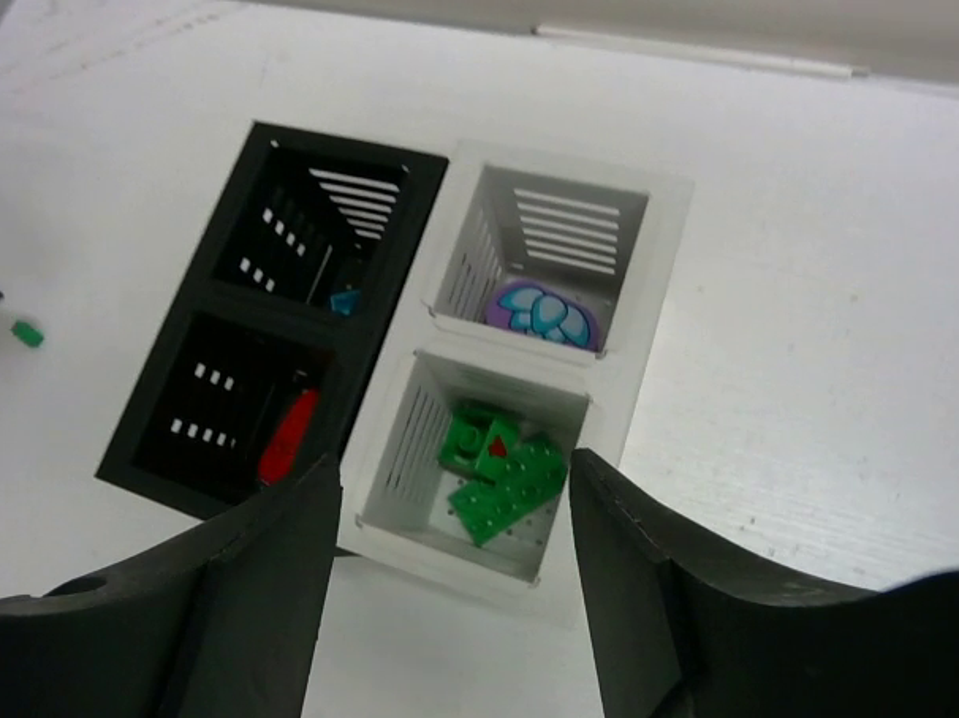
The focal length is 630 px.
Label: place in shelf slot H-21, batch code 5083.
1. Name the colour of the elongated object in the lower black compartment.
The elongated object is red.
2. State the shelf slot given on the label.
Shelf slot H-21
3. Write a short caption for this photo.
A gripper hovers over black and white slotted bins holding small colourful objects.
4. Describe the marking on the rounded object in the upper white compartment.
Light blue petal-like shapes with dark outlines
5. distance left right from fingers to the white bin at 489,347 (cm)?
right 1.1 cm
